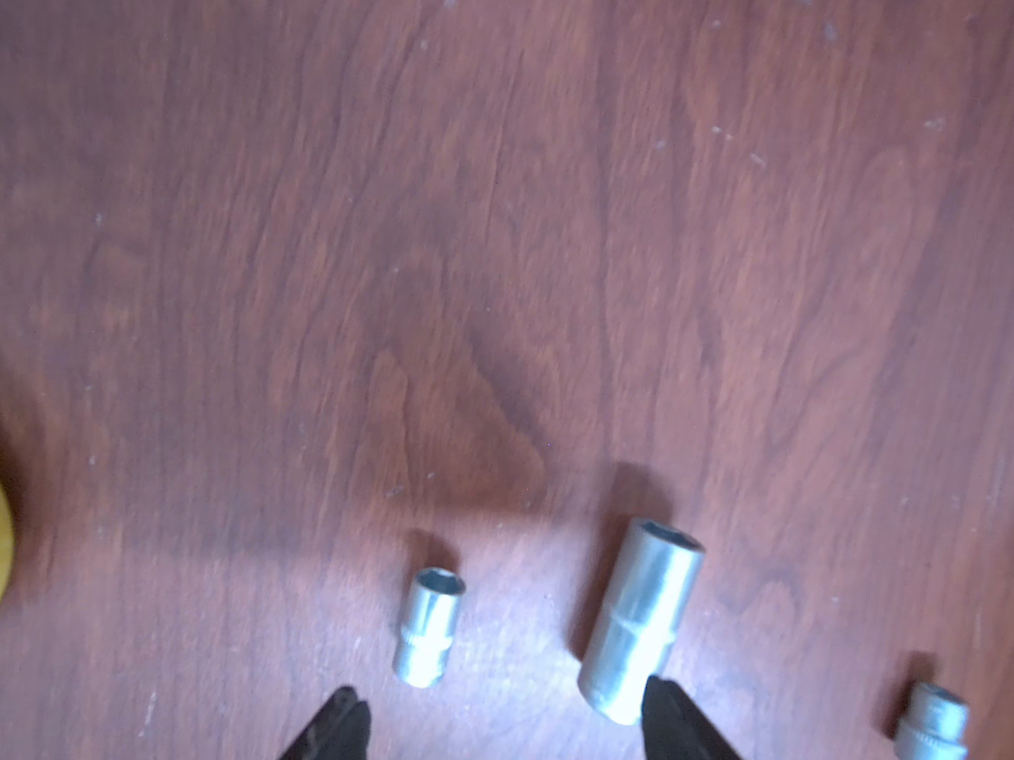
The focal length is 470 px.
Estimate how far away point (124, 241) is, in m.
0.106
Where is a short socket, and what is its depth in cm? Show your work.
Position in the image: (429, 618)
Edges: (400, 621), (454, 633)
Size in the image = √((454 − 400)² + (633 − 621)²) = 55 px
Actual size ≈ 1.4 cm
Depth = focal length × actual size ÷ size in the image = 470 × 1.4 ÷ 55 = 12.0 cm
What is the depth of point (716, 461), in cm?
13.2
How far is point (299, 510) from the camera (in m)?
0.120
